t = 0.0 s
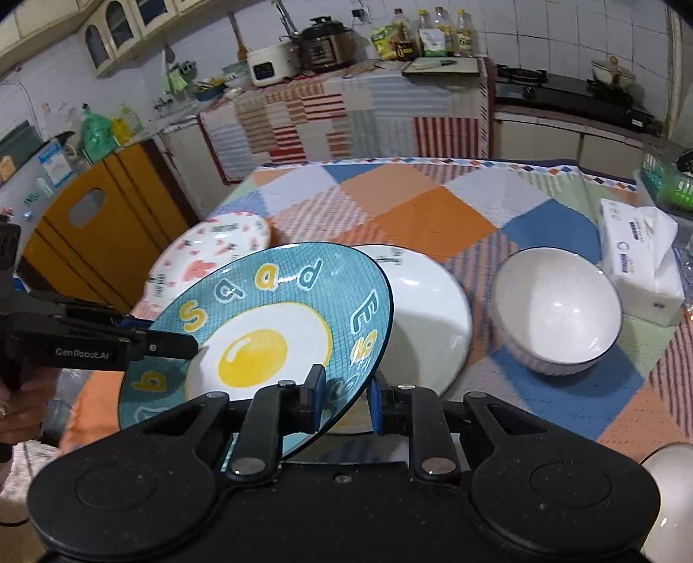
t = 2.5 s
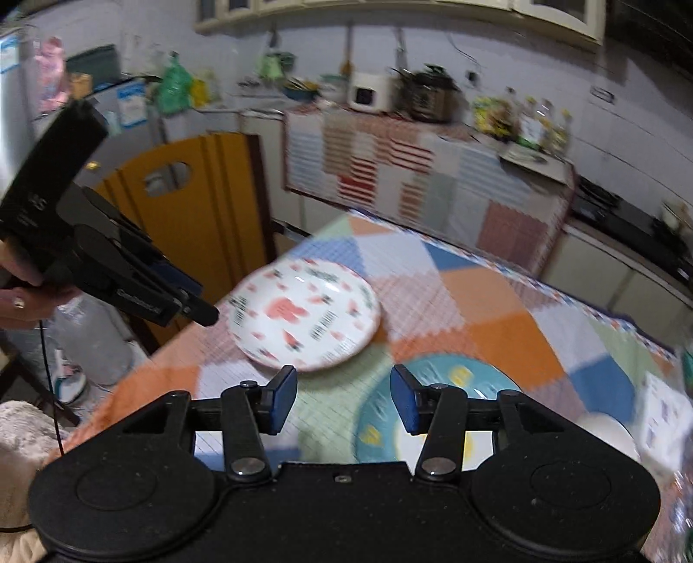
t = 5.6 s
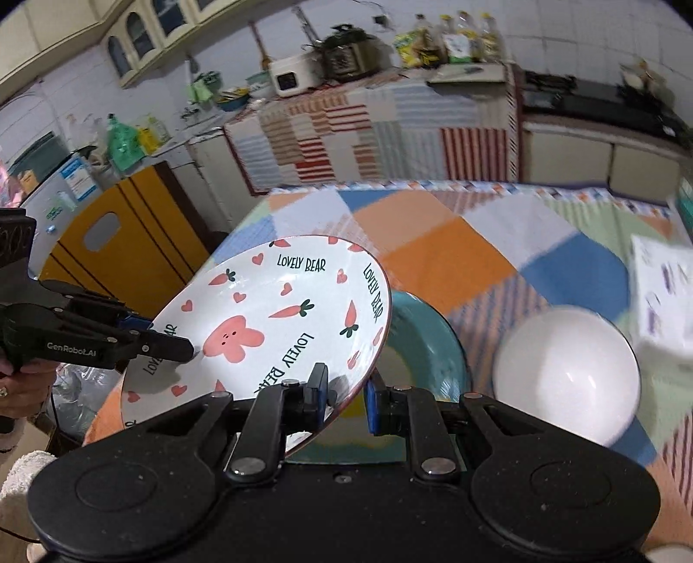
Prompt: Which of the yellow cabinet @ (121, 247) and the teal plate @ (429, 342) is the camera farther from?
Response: The yellow cabinet.

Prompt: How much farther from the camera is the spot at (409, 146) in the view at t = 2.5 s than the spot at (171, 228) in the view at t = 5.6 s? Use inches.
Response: 22 inches.

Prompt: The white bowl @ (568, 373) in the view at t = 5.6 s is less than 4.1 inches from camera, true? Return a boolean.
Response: False

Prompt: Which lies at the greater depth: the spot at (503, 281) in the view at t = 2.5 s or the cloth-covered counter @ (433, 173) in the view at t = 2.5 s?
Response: The cloth-covered counter @ (433, 173) in the view at t = 2.5 s.

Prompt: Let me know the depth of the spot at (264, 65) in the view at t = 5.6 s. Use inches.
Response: 56 inches.

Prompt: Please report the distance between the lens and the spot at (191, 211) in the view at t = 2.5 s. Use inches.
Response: 22 inches.

